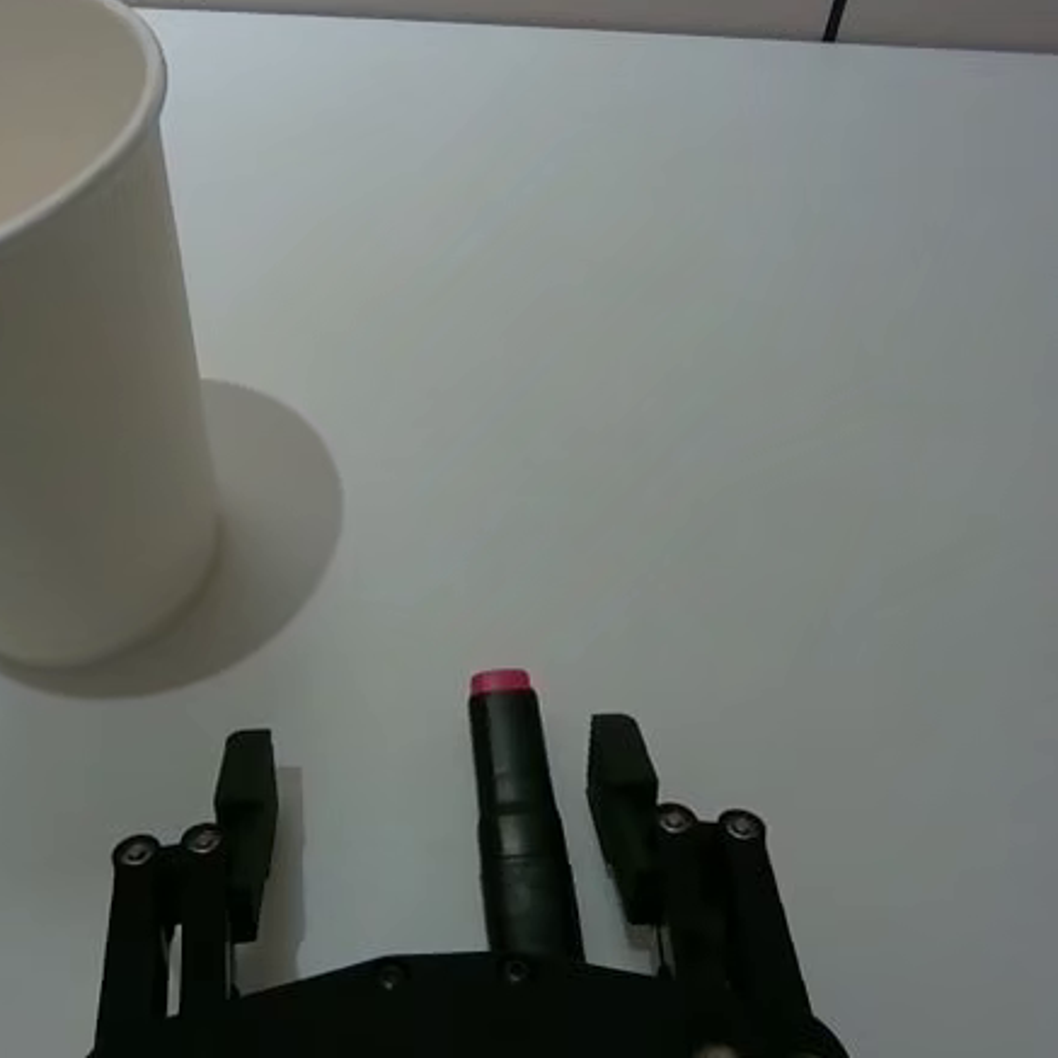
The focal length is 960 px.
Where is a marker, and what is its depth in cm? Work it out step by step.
Pixel: (524, 863)
Endpoints: (480, 822), (557, 812)
Size in the image = sqrt((557 - 480)^2 + (822 - 812)^2) = 78 px
Actual size: about 1.4 cm
Distance = focal length * actual size / size in the image = 960 * 1.4 / 78 = 17.2 cm
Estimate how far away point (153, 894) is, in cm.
14.0
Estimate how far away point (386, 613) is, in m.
0.211
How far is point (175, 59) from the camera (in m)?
0.365
